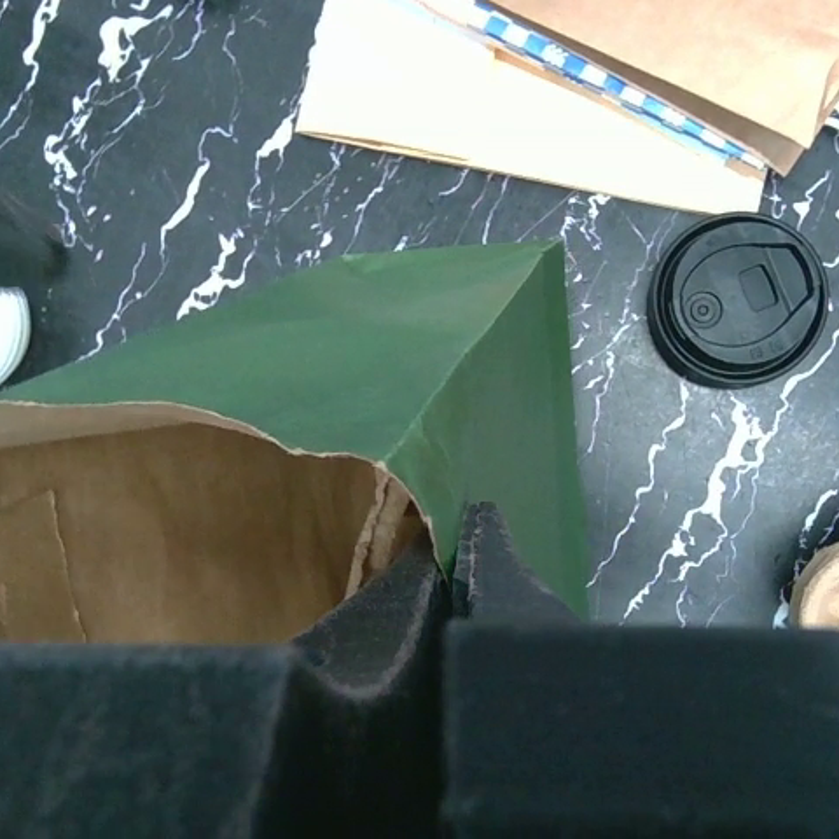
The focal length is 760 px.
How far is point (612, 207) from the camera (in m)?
0.420
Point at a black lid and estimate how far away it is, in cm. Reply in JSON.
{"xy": [738, 298], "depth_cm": 37.3}
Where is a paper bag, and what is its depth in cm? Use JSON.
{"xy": [748, 62], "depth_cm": 35.5}
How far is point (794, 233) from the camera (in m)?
0.381
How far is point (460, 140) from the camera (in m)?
0.427
